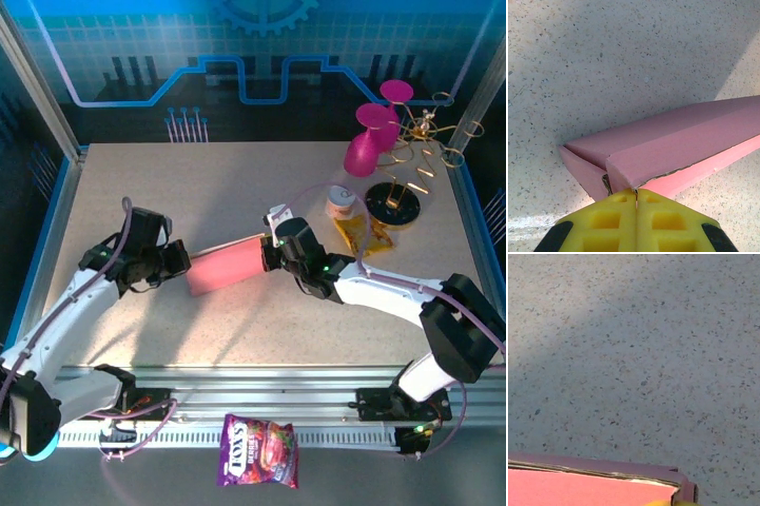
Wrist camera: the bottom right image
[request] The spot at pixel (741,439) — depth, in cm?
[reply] 24.2 centimetres
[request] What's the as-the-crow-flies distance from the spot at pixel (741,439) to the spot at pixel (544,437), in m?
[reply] 0.143 metres
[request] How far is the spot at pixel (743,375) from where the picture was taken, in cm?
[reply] 26.8 centimetres
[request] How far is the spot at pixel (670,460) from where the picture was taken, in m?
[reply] 0.245 metres
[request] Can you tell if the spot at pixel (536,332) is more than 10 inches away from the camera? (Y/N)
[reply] Y
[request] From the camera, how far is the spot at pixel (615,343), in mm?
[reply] 310 millimetres
